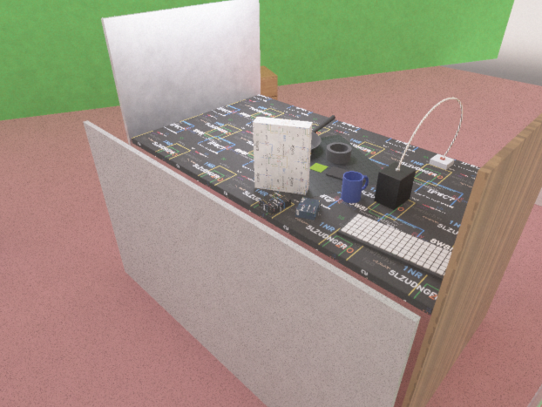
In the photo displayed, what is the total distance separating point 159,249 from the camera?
170.3 centimetres

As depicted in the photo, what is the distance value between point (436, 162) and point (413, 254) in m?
0.613

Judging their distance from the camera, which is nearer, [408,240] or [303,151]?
[408,240]

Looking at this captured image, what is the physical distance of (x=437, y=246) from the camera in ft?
3.976

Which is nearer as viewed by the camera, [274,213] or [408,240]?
[408,240]

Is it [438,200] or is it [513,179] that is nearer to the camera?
[513,179]

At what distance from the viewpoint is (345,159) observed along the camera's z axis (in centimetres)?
166.3

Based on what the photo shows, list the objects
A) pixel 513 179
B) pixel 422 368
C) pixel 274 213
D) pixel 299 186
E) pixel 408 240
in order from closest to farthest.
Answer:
pixel 513 179 → pixel 422 368 → pixel 408 240 → pixel 274 213 → pixel 299 186

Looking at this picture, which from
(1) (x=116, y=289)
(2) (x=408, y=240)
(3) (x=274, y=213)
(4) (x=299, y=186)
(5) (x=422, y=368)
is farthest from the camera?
(1) (x=116, y=289)

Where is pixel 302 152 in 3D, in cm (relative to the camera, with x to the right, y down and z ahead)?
(10.9, -17.3, 138.5)

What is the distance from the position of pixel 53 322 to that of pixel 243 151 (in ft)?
3.983

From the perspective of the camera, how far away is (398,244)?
1215 mm

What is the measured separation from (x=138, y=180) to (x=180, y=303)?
587mm

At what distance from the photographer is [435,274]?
1.114 m

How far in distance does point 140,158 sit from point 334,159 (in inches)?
29.84

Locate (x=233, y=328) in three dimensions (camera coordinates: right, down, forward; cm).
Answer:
(-14.0, 46.1, 149.5)

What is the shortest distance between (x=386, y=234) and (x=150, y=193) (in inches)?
34.13

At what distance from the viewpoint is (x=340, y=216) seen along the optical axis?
136.4 centimetres

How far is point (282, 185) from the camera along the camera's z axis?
1478mm

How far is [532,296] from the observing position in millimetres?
2036

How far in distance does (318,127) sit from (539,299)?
1412 millimetres

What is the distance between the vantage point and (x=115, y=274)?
2180 millimetres

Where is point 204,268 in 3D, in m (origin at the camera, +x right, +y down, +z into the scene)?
(-0.241, 0.236, 1.461)
